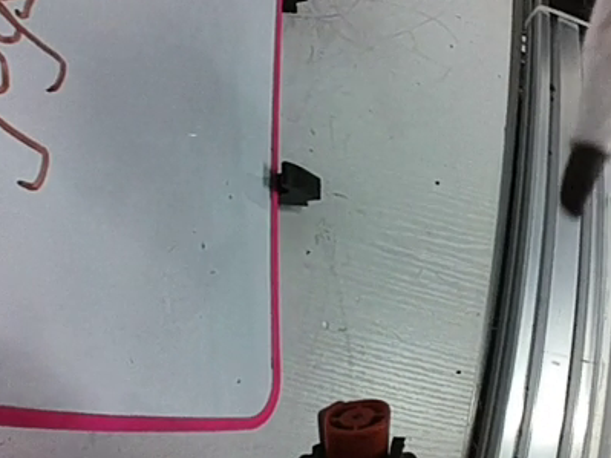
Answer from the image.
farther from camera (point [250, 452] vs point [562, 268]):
point [562, 268]
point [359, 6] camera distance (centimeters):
37.6
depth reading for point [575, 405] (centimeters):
27.6
